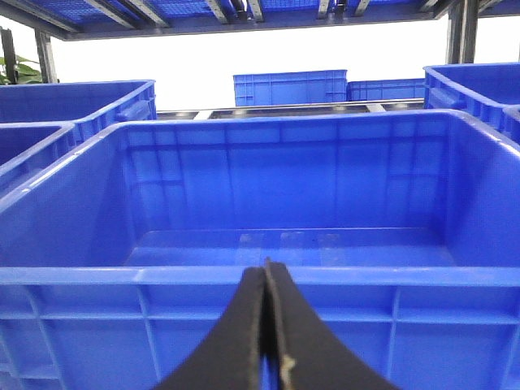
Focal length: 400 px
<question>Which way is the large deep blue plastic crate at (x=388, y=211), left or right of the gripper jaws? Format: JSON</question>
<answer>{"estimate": "right"}</answer>
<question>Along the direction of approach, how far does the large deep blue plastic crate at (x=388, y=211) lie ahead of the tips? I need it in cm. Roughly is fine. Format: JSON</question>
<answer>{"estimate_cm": 39}</answer>
